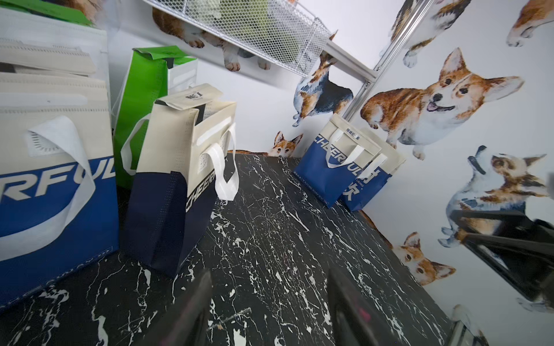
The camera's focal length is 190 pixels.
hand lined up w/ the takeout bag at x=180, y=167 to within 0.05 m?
No.
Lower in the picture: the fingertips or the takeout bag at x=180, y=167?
The fingertips.
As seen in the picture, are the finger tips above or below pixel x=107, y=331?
Above.
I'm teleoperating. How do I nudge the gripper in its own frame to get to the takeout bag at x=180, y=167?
Left 0.114 m; down 0.020 m; forward 0.155 m.
